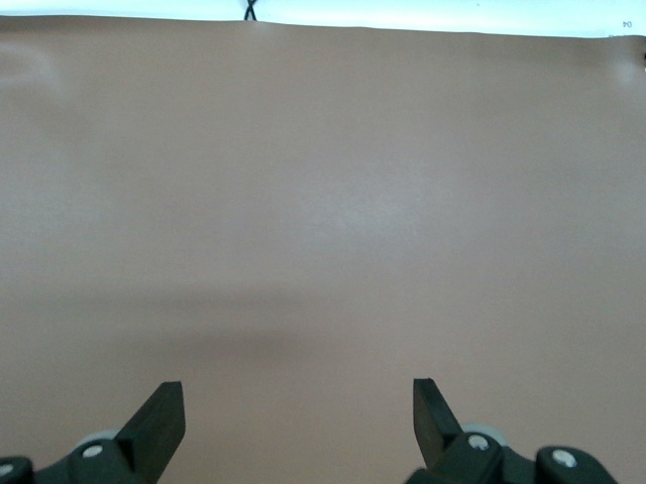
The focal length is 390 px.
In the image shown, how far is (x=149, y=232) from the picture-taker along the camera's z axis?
65.6cm

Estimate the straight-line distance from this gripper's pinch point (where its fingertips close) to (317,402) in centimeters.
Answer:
54.4

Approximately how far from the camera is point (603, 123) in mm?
682

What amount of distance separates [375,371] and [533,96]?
55.3cm

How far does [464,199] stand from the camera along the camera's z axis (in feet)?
2.212

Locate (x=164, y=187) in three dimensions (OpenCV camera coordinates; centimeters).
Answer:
(-27.2, -9.6, 65.7)

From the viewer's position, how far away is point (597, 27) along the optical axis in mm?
679

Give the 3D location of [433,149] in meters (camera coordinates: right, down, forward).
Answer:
(0.186, -0.162, 0.672)

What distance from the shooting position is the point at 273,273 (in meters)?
0.663

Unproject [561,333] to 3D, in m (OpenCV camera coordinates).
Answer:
(0.415, 0.158, 0.680)

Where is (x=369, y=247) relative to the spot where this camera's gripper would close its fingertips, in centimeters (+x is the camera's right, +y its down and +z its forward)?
(8.7, -5.3, 50.5)

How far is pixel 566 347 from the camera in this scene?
0.680 m

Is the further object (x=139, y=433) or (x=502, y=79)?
(x=502, y=79)

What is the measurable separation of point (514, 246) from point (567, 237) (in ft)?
0.321

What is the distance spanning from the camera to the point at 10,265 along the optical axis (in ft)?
2.124

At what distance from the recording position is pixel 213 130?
660mm

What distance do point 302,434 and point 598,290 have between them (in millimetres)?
574

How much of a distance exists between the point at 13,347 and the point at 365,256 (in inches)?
24.01

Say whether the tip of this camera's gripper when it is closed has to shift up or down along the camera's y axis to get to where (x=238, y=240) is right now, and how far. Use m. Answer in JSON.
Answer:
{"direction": "up", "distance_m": 0.065}

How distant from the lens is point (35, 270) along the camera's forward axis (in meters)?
0.649

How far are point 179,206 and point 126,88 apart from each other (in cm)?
21.9

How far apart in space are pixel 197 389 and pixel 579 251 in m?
0.704

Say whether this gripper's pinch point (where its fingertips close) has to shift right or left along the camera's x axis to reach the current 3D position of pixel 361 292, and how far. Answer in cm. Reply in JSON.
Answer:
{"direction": "right", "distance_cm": 7.3}
